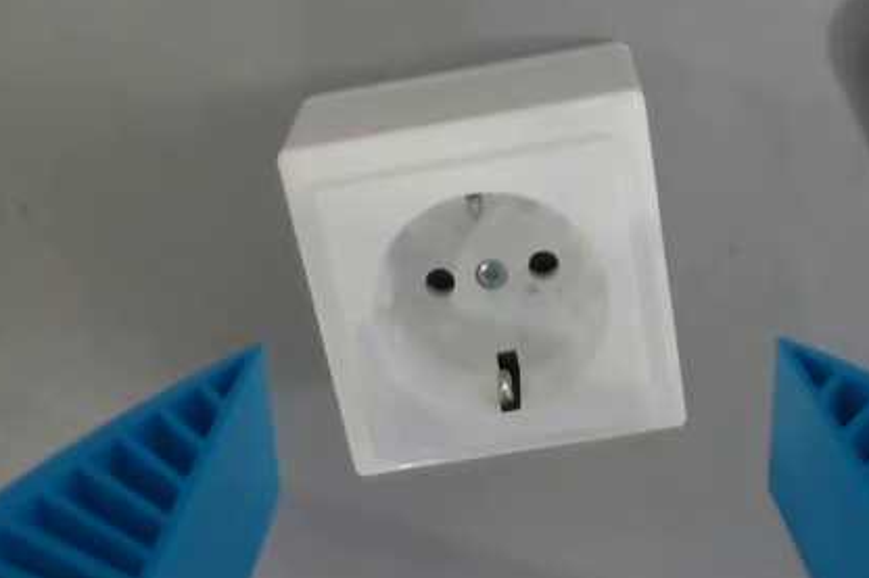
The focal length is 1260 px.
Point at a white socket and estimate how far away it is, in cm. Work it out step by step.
Pixel: (477, 222)
Edge pixels: (452, 73), (513, 450)
Apparent size = sqrt((513 - 452)**2 + (450 - 73)**2) = 382 px
Real size ~ 7.0 cm
Distance from the camera = focal length * real size / apparent size = 1260 * 7.0 / 382 = 23.1 cm
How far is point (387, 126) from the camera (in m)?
0.206
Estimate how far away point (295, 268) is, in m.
0.258
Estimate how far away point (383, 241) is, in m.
0.205
